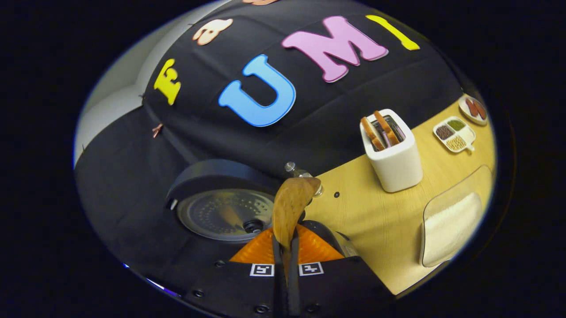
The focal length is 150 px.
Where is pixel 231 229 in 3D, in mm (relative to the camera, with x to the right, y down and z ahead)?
(-109, 159, 254)

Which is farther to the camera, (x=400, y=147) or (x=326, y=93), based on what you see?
(x=326, y=93)

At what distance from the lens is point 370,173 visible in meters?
0.44

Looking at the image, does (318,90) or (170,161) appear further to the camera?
(170,161)

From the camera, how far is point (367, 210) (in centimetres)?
33.7

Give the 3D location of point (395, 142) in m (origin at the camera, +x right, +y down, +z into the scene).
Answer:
(0.252, -0.052, 0.245)

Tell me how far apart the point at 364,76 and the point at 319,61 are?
0.598 ft

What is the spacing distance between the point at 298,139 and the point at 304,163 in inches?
5.32

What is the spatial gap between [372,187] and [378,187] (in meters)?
0.02

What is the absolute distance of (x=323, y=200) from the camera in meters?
0.51

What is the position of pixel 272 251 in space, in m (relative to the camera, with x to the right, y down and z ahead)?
(-0.008, 0.072, 0.082)

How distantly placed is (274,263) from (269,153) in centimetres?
59.7

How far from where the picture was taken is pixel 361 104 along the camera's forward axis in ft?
1.50

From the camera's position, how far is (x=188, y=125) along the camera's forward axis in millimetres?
579

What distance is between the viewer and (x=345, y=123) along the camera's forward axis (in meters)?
0.53

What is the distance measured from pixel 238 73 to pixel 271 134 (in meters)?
0.36

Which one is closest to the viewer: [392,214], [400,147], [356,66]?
[400,147]

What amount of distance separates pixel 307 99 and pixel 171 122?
72.1 centimetres

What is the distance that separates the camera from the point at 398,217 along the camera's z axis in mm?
241

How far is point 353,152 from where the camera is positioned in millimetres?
630

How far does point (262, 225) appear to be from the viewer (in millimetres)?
255

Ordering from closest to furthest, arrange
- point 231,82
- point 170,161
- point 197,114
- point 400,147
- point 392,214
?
point 400,147, point 392,214, point 231,82, point 197,114, point 170,161
